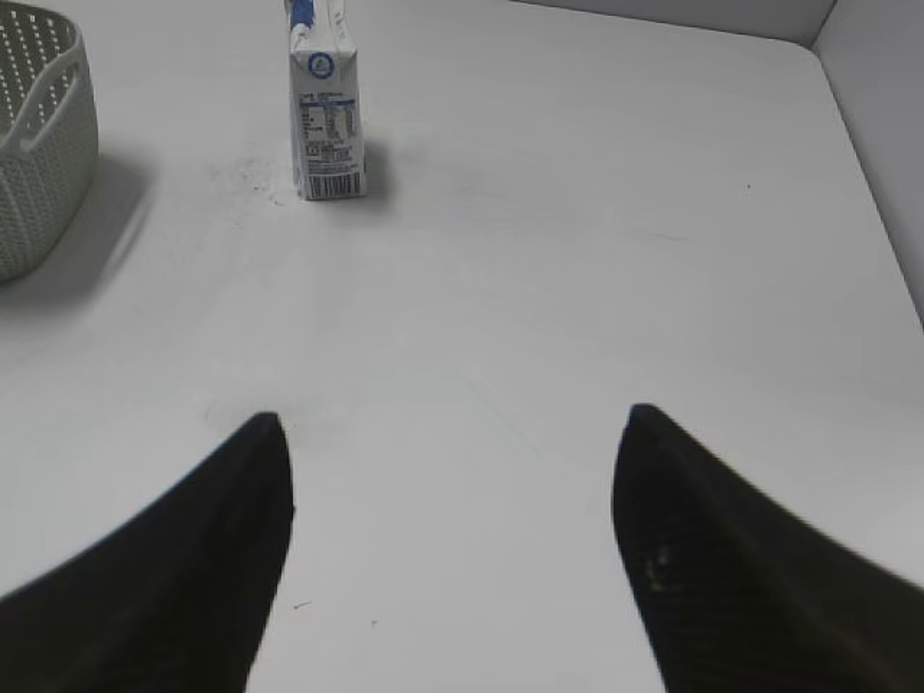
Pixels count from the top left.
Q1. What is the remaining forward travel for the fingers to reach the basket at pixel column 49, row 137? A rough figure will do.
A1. 27cm along the approach axis.

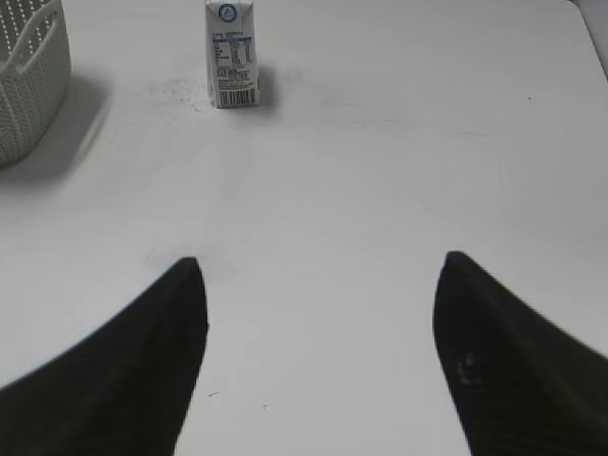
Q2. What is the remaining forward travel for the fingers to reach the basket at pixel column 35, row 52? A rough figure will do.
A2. 29cm along the approach axis.

